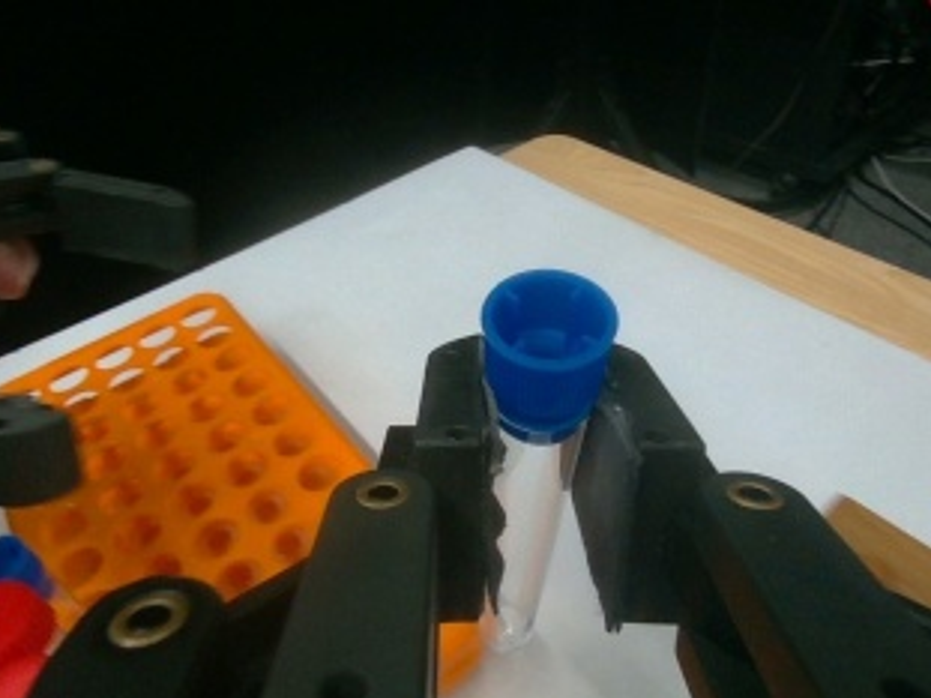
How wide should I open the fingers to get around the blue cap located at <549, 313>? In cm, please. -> 1.2 cm.
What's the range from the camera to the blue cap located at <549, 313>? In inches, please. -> 2.8 in.
